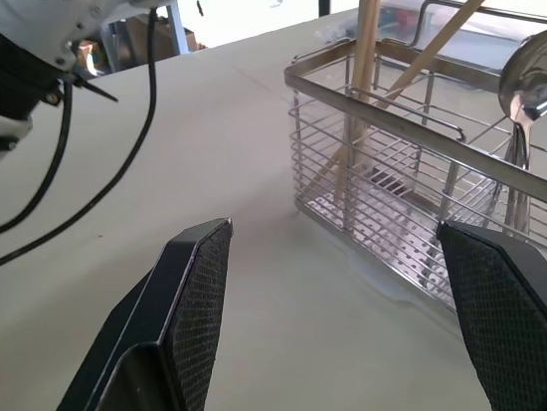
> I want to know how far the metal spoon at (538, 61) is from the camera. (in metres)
0.193
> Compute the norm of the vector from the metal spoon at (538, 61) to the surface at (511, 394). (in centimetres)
18.8
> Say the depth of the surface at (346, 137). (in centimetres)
27.3
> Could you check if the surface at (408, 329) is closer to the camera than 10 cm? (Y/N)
N.
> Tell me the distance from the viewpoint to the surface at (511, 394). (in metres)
0.067
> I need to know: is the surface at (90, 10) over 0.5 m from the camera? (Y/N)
N.
